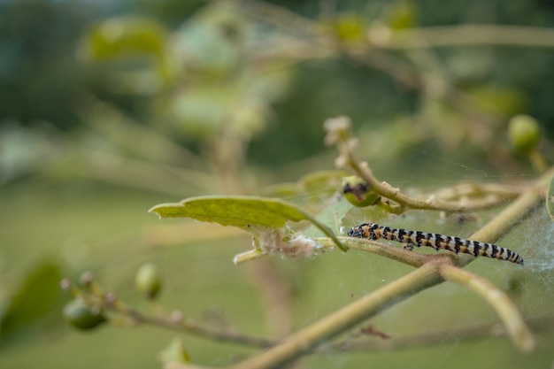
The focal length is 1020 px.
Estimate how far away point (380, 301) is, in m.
0.184
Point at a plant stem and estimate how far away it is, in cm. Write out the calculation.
Pixel: (496, 303)
Endpoints: (441, 265), (535, 344)
Apparent size = √((535 − 441)² + (344 − 265)²) = 123 px
Real size ≈ 2.0 cm
Depth = focal length × real size ÷ apparent size = 1020 × 2.0 ÷ 123 = 16.6 cm
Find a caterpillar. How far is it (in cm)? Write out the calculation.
Pixel: (433, 241)
Endpoints: (350, 228), (521, 258)
Apparent size = √((521 − 350)² + (258 − 228)²) = 174 px
Real size ≈ 3.4 cm
Depth = focal length × real size ÷ apparent size = 1020 × 3.4 ÷ 174 = 19.9 cm
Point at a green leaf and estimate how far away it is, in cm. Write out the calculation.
Pixel: (241, 213)
Endpoints: (154, 206), (347, 249)
Apparent size = √((347 − 154)² + (249 − 206)²) = 198 px
Real size ≈ 3.7 cm
Depth = focal length × real size ÷ apparent size = 1020 × 3.7 ÷ 198 = 19.1 cm
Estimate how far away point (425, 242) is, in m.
0.195
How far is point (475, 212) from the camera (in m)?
0.219
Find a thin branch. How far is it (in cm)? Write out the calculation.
Pixel: (387, 189)
Endpoints: (327, 142), (488, 207)
Apparent size = √((488 − 327)² + (207 − 142)²) = 174 px
Real size ≈ 3.1 cm
Depth = focal length × real size ÷ apparent size = 1020 × 3.1 ÷ 174 = 18.2 cm
